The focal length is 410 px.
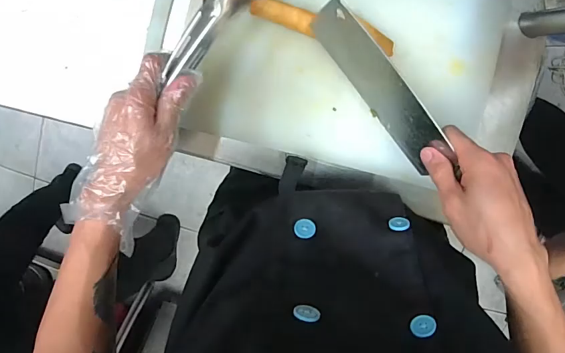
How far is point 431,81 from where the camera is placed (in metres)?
0.439

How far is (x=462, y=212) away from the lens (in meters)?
0.309

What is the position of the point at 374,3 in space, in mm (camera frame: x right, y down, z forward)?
(99, -191, 415)

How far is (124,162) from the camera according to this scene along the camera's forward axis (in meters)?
0.342

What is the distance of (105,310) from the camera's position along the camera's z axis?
1.152 ft

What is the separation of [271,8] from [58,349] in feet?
1.278

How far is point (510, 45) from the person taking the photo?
42.9 centimetres

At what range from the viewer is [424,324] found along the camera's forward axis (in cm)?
27.2

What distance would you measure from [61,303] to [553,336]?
17.61 inches

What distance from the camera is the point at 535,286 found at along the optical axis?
0.924ft

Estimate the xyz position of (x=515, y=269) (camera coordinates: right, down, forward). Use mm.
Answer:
(186, 73, 285)

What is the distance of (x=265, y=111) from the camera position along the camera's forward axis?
0.439m

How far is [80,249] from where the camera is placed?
0.340 metres

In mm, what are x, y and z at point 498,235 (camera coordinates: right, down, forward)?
(170, 45, 290)
